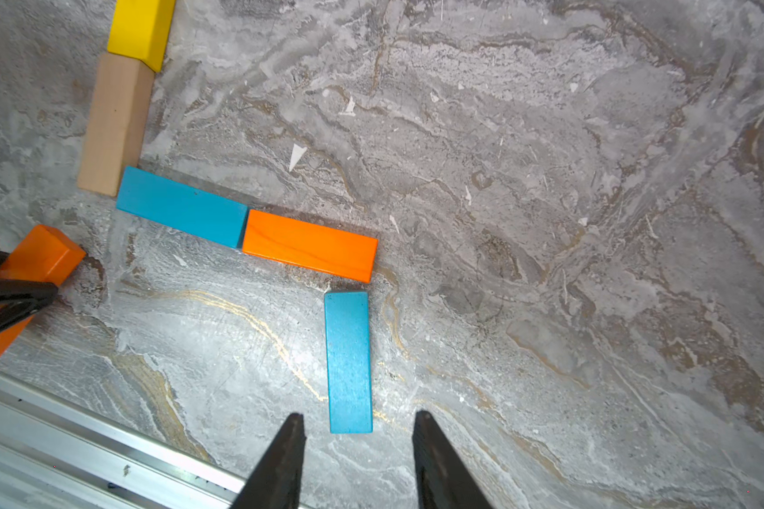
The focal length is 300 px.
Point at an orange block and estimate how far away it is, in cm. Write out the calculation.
Location: (311, 250)
Endpoints: (245, 230), (374, 261)
Size in pixels = √((374 − 245)² + (261 − 230)²) = 133 px
True size ≈ 8.8 cm
Distance from the camera = focal length × true size / size in pixels = 300 × 8.8 / 133 = 19.8 cm
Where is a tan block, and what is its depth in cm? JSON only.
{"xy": [113, 123], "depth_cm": 21.0}
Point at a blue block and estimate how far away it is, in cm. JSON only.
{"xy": [182, 214], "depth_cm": 20.3}
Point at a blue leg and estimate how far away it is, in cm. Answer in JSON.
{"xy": [349, 362], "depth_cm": 19.2}
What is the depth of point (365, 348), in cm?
19.1
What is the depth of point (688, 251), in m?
0.20
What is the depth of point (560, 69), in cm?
20.3
